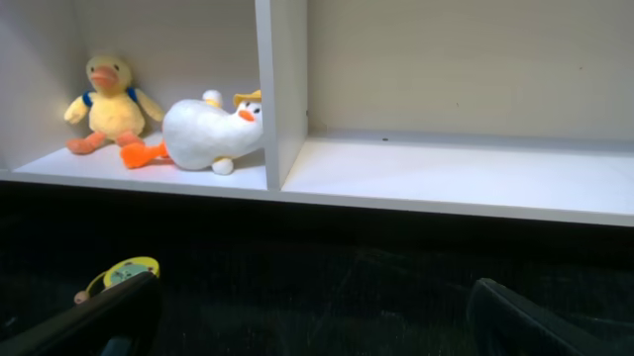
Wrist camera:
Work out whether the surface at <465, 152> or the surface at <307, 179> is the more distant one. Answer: The surface at <465, 152>.
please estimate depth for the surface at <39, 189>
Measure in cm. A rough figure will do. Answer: 53 cm.
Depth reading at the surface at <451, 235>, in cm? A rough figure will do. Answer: 40 cm.
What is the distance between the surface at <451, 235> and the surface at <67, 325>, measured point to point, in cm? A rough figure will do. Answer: 40 cm.
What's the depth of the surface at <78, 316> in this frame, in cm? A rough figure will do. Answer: 7 cm.
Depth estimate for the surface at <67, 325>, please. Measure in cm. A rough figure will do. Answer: 7 cm.
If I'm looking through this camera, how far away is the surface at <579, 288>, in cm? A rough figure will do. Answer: 32 cm.
